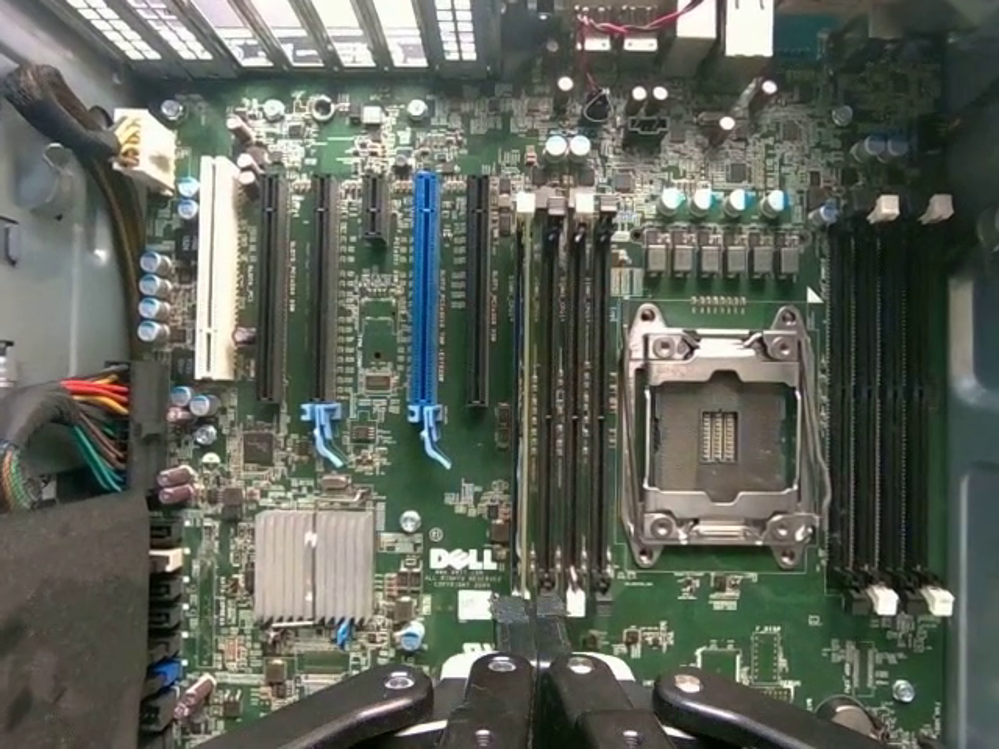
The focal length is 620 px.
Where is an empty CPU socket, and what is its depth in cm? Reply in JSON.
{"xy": [721, 433], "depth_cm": 24.2}
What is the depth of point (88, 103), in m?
0.23
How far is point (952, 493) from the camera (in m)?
0.24
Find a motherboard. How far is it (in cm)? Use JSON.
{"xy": [392, 517], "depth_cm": 24.5}
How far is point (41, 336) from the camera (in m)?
0.21
